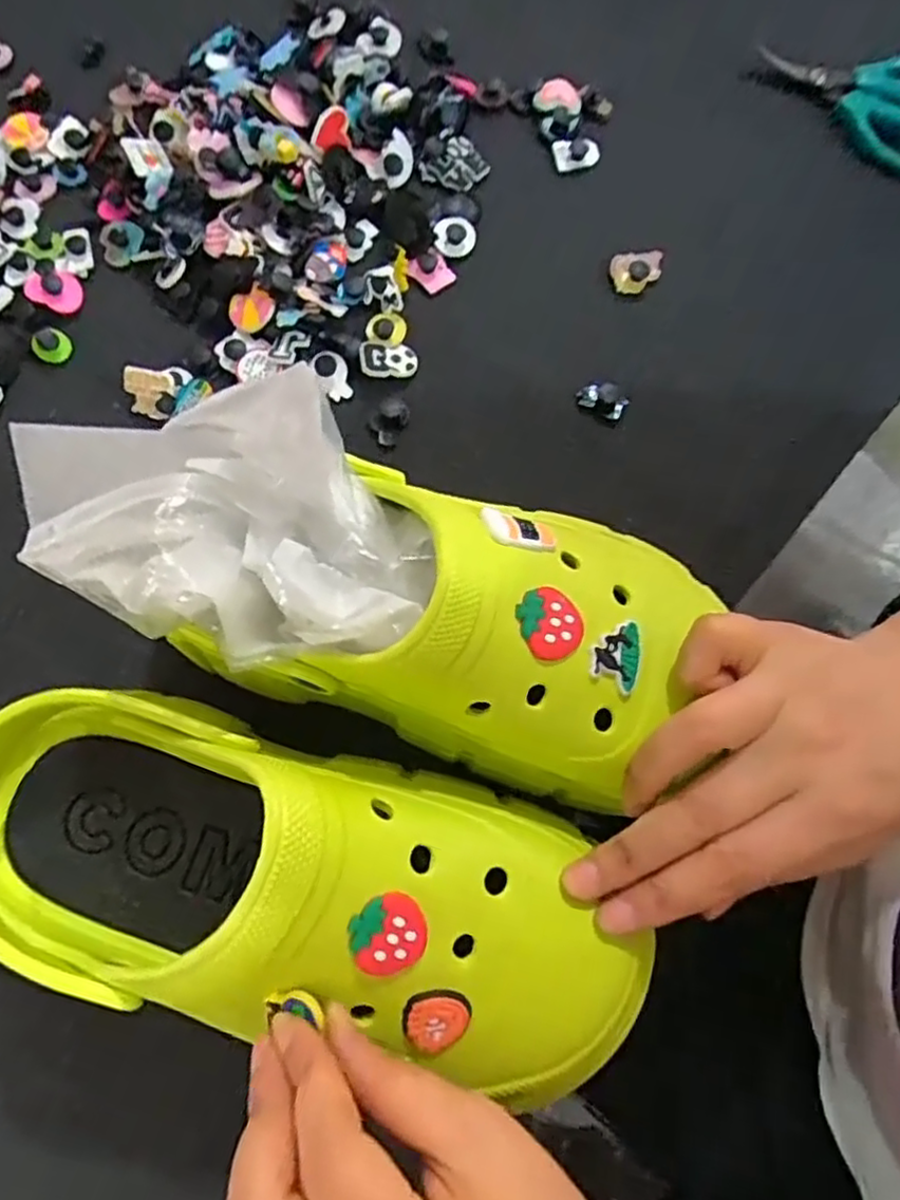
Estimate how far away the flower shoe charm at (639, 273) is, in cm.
39.2
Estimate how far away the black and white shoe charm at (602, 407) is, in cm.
37.0
